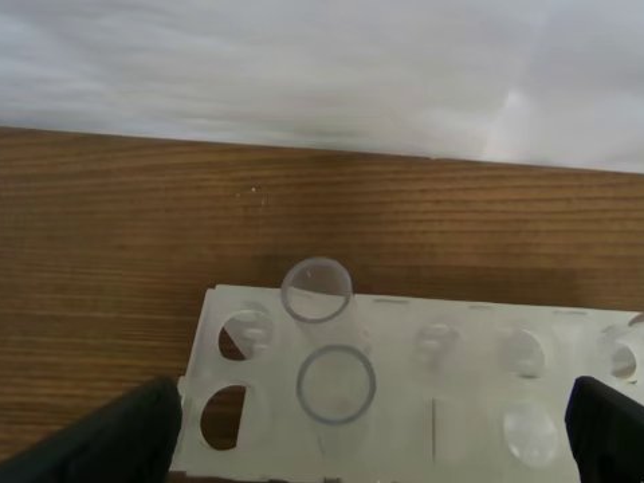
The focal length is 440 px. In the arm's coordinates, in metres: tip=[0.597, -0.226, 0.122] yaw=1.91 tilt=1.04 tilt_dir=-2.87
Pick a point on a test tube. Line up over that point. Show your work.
Test tube: pixel (635, 349)
Going straight down, the gripper lands at: (362, 430)
Error right in the picture ≈ 0.085 m
Error up in the picture ≈ 0.027 m
Picture right, in the arm's axes = (cos(yaw), sin(yaw)) = (cos(1.91), sin(1.91)) = (-0.333, 0.943)
Picture up, in the arm's axes = (-sin(yaw), cos(yaw)) = (-0.943, -0.333)
Move = error right × picture right + error up × picture up = 0.085 × (-0.333, 0.943) + 0.027 × (-0.943, -0.333) = (-0.054, 0.071) m
Target = tip + move = (0.597, -0.226) + (-0.054, 0.071) = (0.543, -0.155) m
Length of the move = √((-0.054)² + 0.071²) = 0.089 m
Lined up before moving (within 0.02 m)? 0.089 ≥ 0.02, so no
